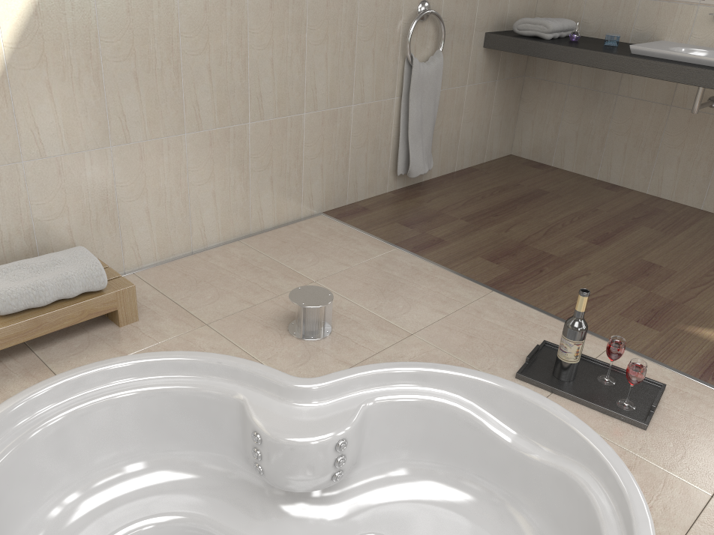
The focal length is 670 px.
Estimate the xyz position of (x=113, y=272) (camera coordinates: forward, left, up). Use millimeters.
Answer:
(2272, 833, -17)

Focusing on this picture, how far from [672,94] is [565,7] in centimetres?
80

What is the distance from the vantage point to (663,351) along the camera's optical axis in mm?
2303

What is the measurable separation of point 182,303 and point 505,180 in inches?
85.9

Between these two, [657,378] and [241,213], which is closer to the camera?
[657,378]

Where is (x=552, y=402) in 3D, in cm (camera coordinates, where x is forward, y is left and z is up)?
(197, -58, -40)

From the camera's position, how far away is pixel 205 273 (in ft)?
8.55

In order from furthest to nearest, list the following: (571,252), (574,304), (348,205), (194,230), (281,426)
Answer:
(348,205)
(571,252)
(194,230)
(574,304)
(281,426)

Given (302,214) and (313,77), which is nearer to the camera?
(313,77)

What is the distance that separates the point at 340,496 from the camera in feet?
6.84

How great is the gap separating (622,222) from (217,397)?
7.58 feet

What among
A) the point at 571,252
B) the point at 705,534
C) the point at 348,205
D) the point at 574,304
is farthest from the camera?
the point at 348,205

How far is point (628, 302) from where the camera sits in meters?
2.61

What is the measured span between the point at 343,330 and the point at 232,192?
34.6 inches

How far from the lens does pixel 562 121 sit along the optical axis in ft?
13.3

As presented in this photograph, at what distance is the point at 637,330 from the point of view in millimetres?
2415

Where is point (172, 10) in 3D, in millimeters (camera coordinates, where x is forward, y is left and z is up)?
(2323, 645, 895)

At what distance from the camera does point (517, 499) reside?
2050mm

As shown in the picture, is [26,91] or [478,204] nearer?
[26,91]

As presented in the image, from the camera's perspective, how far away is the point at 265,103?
276 cm

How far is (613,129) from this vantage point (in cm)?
384

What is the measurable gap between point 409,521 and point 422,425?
0.97ft

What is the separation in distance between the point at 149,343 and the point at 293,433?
60cm
